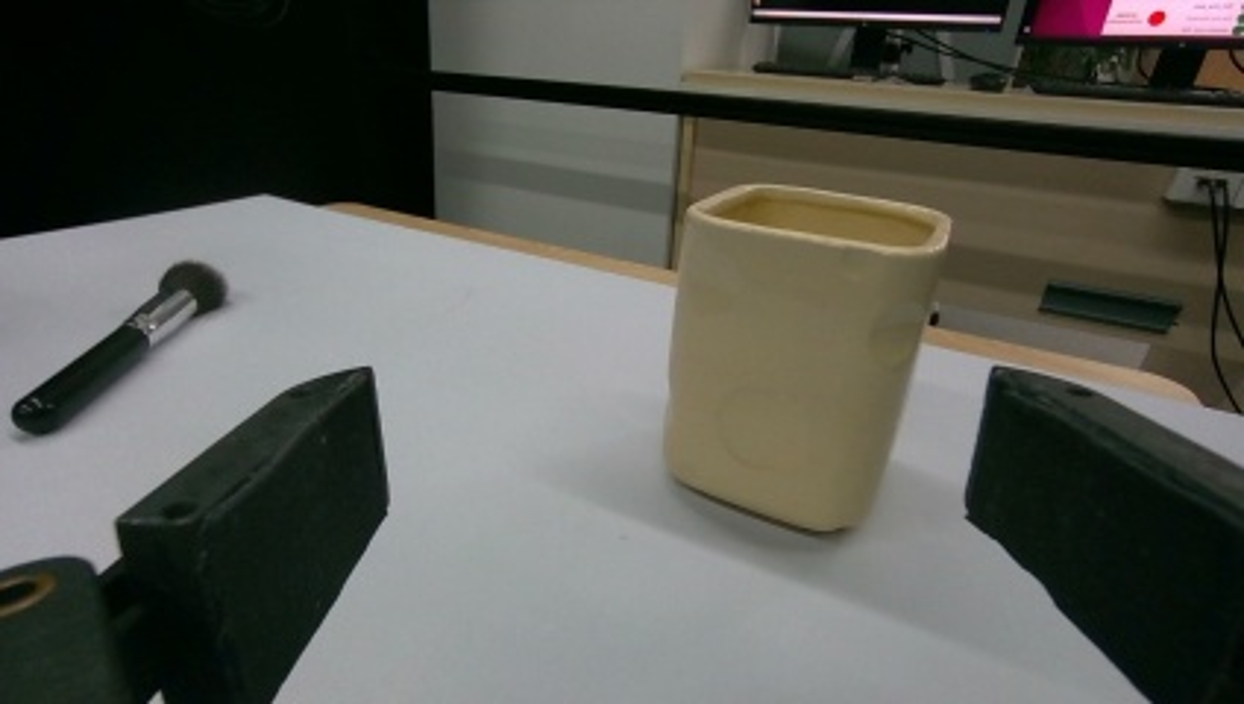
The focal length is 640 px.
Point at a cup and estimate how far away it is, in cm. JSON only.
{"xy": [811, 265], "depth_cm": 18.8}
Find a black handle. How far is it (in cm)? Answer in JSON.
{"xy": [80, 382], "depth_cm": 27.8}
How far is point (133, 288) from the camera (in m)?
0.410
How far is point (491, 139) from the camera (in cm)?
170.8
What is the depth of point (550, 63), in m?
1.492
